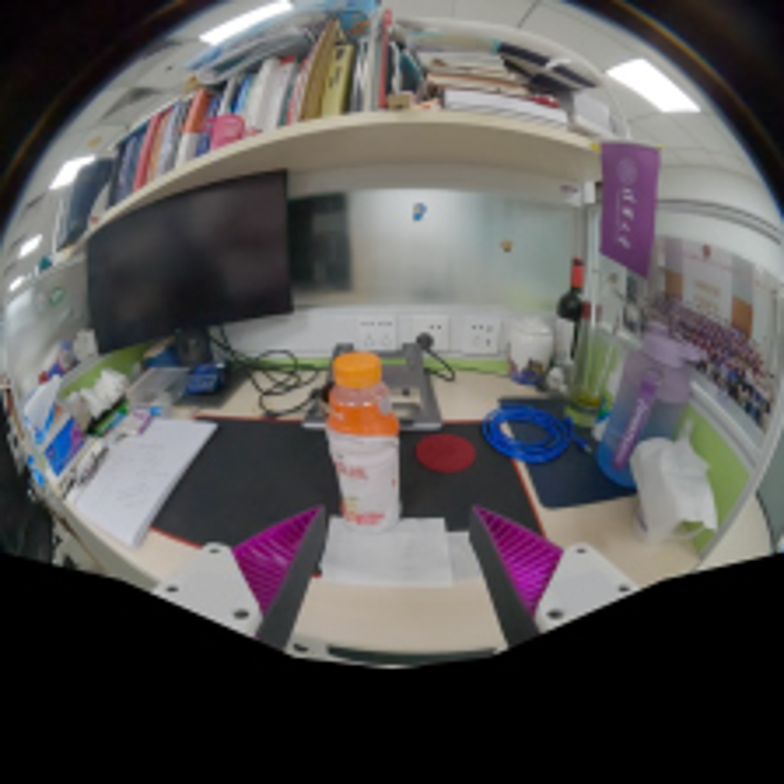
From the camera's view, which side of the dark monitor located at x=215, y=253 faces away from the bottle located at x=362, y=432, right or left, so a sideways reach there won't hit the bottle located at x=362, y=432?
left
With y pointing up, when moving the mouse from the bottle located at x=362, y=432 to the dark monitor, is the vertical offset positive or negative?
positive
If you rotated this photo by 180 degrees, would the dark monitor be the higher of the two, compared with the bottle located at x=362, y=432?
no
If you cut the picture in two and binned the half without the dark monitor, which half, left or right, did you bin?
right
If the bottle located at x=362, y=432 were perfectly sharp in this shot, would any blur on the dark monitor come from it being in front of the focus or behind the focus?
behind the focus
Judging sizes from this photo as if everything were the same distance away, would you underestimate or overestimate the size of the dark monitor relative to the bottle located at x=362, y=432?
underestimate
